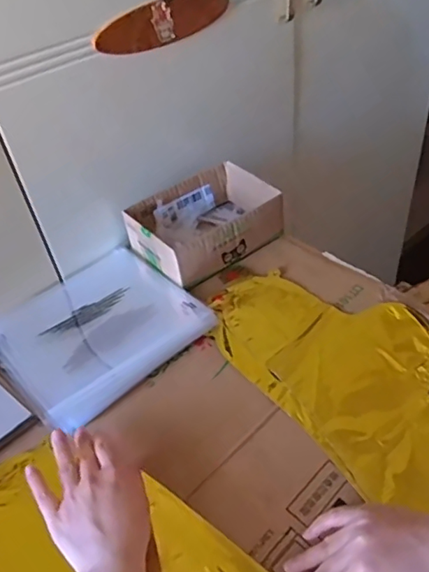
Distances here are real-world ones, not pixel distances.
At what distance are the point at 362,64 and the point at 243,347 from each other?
0.916m

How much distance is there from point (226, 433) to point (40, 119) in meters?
0.463

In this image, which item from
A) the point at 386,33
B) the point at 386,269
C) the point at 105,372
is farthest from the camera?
the point at 386,269

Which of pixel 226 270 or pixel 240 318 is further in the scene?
pixel 226 270

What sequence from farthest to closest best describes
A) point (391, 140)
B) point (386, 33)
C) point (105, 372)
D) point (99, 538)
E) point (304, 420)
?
point (391, 140)
point (386, 33)
point (105, 372)
point (304, 420)
point (99, 538)

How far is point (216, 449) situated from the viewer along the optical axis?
1.794 feet

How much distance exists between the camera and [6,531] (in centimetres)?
50.0

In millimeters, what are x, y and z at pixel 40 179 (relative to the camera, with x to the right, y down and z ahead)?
(-226, -139, 726)

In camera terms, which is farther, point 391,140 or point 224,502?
point 391,140

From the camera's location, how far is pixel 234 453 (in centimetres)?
54.3

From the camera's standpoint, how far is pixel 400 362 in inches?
23.61

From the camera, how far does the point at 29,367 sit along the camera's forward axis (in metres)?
0.627

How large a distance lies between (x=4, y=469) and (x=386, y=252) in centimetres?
123.8

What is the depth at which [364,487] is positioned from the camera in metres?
0.490

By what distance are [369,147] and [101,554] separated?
1204mm

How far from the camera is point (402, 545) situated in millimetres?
390

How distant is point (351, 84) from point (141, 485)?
1.106 metres

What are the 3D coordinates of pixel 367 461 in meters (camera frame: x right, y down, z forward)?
(0.150, 0.171, 0.503)

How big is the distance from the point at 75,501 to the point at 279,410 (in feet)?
0.715

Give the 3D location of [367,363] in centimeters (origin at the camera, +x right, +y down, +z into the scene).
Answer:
(17.7, 9.0, 59.7)

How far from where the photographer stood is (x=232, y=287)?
27.48 inches

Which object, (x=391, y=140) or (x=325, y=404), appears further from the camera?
(x=391, y=140)

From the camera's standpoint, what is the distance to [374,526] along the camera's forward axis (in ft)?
1.341
